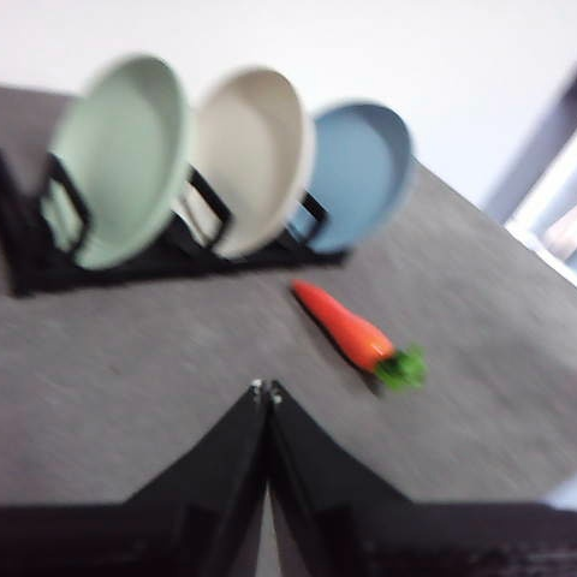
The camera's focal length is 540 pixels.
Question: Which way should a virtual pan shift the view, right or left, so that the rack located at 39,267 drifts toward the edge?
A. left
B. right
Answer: B.

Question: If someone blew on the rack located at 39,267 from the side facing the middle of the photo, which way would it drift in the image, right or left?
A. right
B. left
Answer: B.

